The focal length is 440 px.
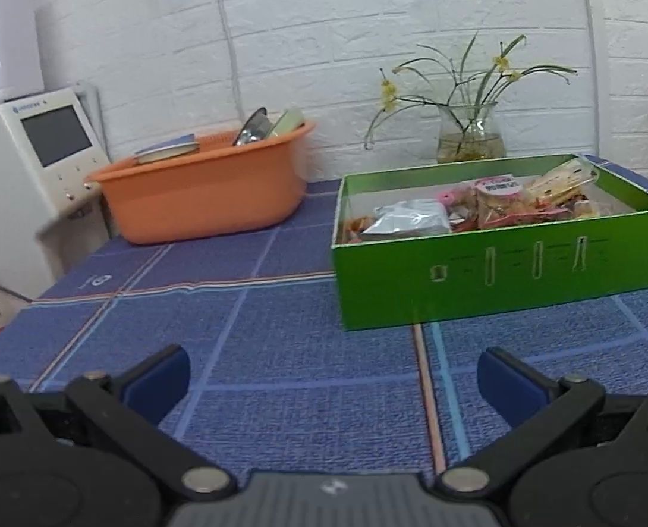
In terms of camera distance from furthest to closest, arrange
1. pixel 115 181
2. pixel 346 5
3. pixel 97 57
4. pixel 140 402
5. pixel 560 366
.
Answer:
pixel 97 57 → pixel 346 5 → pixel 115 181 → pixel 560 366 → pixel 140 402

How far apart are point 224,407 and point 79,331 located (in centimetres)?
21.3

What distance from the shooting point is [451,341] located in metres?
0.294

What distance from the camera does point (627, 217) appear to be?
26.8cm

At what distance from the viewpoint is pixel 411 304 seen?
1.023 ft

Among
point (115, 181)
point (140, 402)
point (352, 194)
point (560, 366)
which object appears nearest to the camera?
point (140, 402)

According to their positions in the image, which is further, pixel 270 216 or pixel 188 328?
pixel 270 216

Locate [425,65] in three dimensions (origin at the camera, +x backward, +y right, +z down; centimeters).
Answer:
(-68.2, 17.1, -33.3)

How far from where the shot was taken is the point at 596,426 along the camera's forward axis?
7.8cm

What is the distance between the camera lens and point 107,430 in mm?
71

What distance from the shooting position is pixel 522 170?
457 mm

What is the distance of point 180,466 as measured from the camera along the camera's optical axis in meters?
0.063

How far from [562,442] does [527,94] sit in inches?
30.05

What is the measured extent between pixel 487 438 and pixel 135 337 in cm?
29.5

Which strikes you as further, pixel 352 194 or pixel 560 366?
pixel 352 194

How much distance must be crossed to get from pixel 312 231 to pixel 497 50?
46.6 cm

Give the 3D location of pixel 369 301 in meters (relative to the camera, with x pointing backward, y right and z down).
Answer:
(-0.314, 0.032, 0.027)

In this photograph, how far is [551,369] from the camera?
0.244 meters

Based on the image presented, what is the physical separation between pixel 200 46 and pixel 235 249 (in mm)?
420

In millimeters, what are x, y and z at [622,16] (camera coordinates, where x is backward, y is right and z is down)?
(-587, 553, -453)

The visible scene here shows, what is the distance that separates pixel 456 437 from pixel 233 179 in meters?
0.406

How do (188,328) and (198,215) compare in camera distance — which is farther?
(198,215)

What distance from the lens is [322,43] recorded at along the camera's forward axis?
68.2cm
